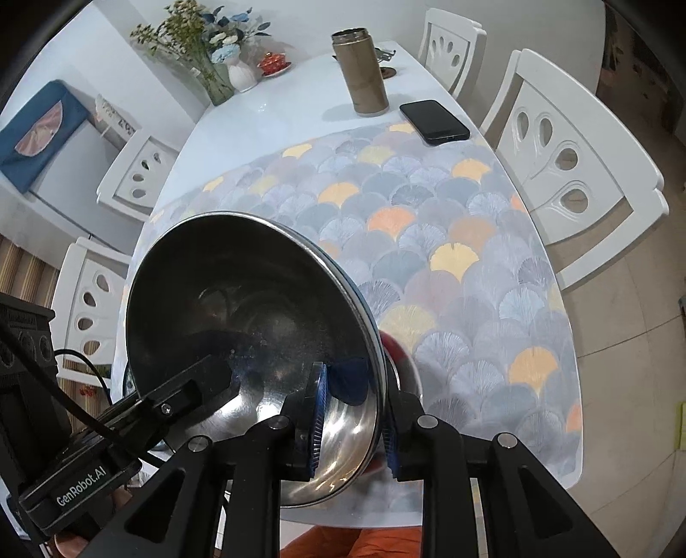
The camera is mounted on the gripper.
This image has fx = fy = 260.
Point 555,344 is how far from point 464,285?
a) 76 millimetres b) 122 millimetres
b
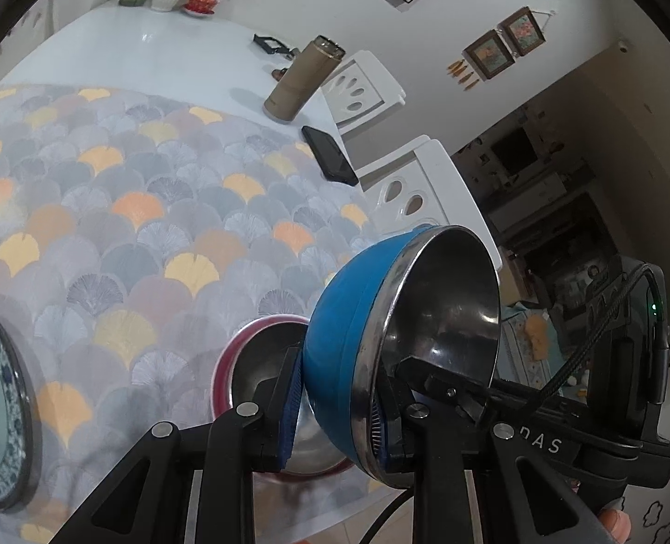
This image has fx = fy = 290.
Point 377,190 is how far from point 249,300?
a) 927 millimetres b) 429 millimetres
b
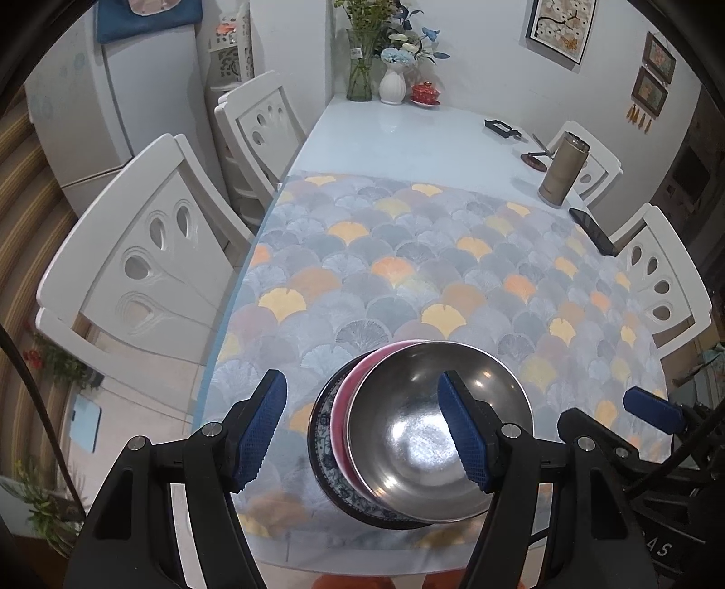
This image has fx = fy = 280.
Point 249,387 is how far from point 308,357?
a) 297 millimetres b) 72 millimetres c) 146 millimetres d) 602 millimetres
b
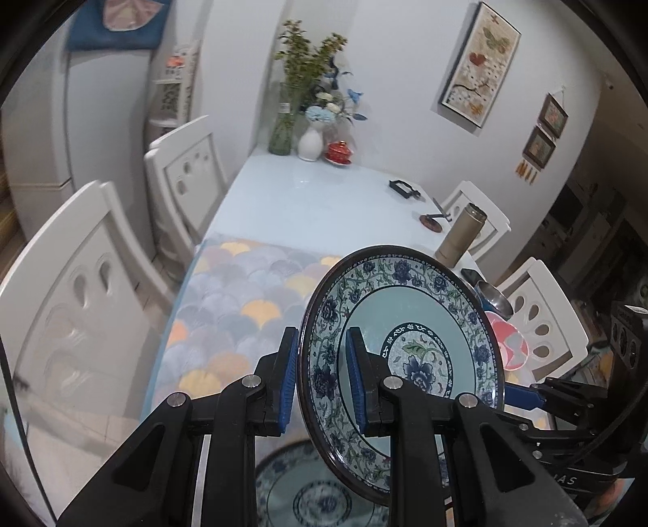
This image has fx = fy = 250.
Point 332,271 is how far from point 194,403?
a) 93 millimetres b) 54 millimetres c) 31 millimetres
a
